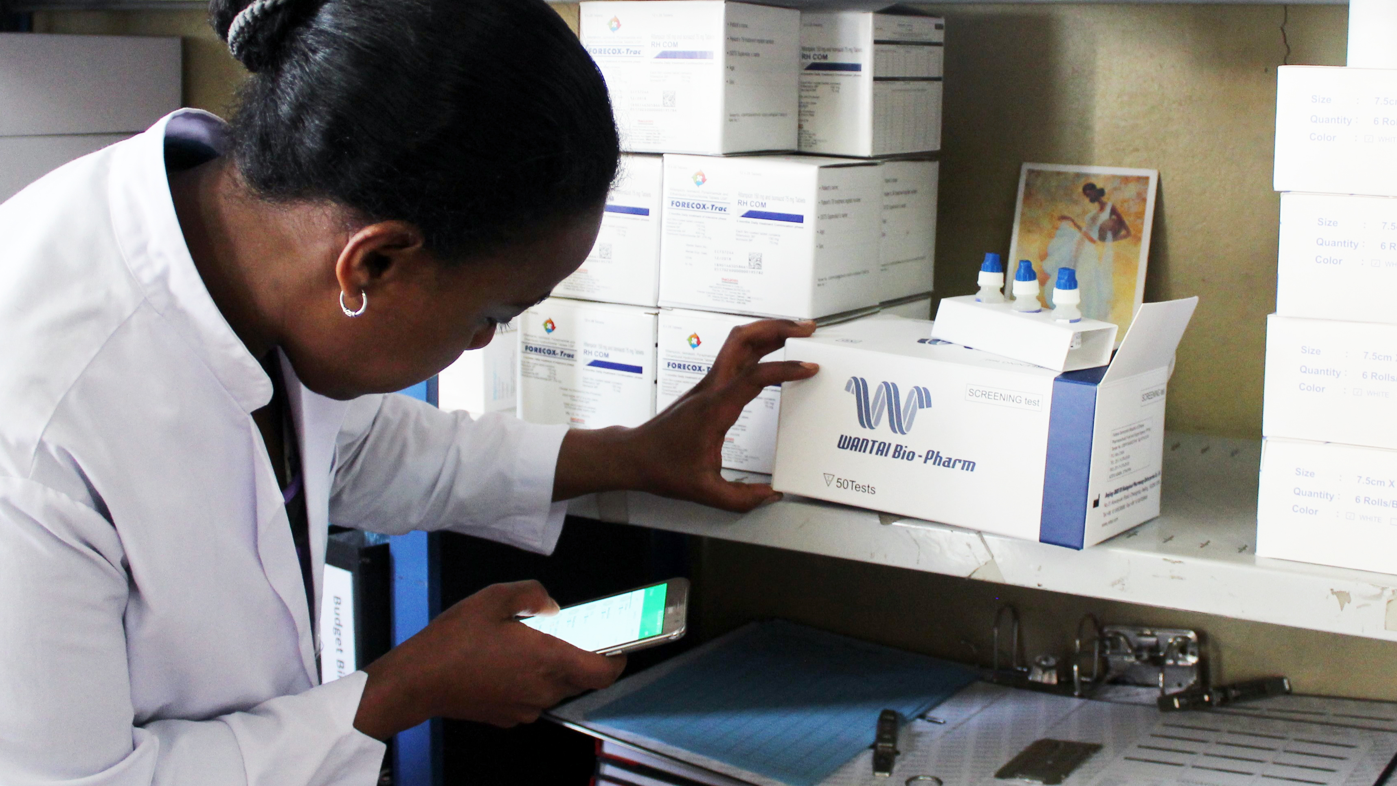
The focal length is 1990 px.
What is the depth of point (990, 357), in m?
1.23
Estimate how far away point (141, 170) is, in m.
1.08
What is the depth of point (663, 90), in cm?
132.9
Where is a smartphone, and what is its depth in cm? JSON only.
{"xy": [623, 620], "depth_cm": 131.9}
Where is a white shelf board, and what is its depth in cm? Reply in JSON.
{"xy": [1309, 595], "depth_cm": 113.5}
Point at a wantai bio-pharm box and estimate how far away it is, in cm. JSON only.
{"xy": [979, 430], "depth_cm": 121.5}
